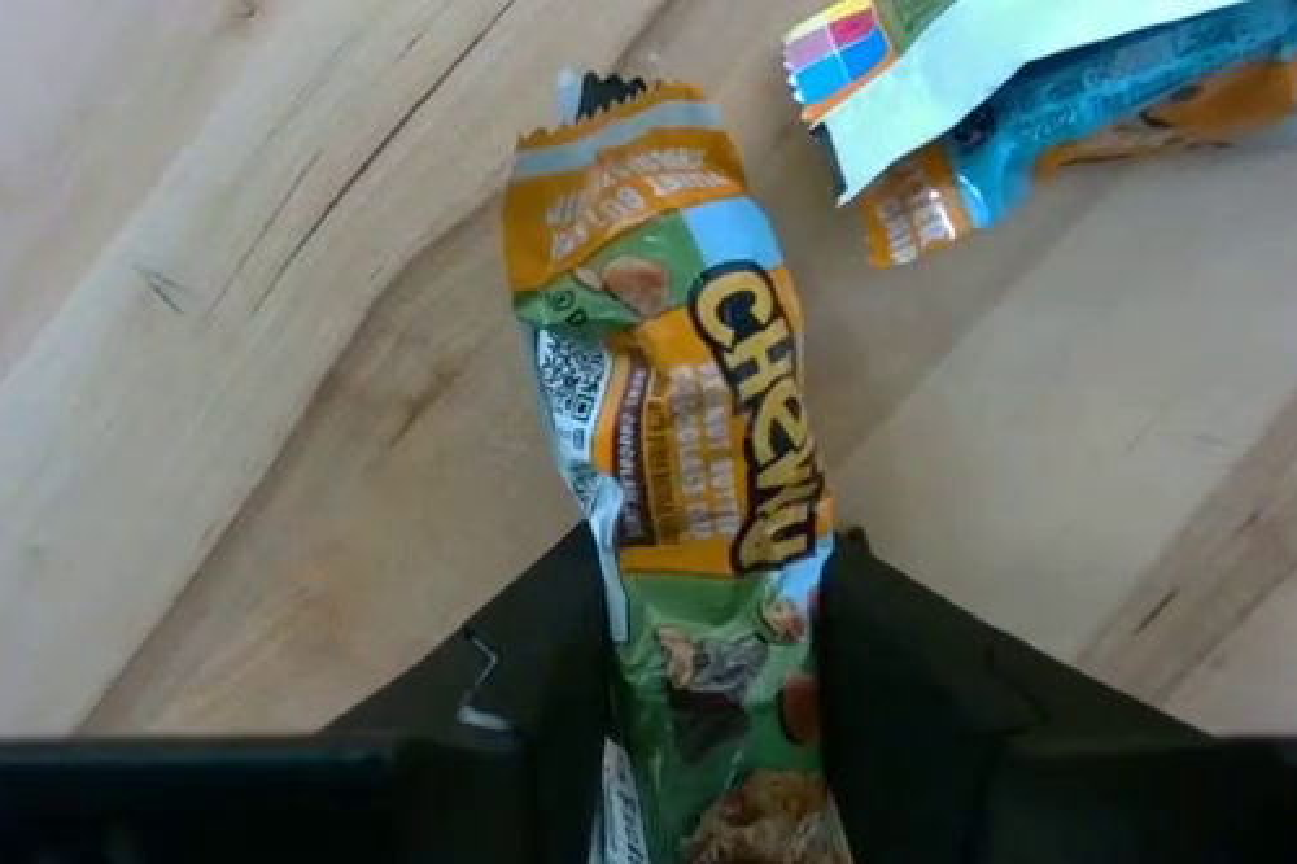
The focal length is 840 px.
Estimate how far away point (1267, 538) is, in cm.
10.5
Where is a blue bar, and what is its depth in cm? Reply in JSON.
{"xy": [1140, 55], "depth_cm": 7.7}
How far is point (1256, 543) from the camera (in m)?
0.106
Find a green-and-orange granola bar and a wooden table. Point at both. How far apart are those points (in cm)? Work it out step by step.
Green-and-orange granola bar: at (683, 457), depth ≈ 8.0 cm
Wooden table: at (180, 247), depth ≈ 10.1 cm
Offset across the image ≈ 6.4 cm
Depth offset = 10.1 - 8.0 = 2.1 cm
Total distance = √(offset across the image² + depth offset²) = √(6.4² + 2.1²) = 6.7 cm
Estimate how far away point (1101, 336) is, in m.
0.101
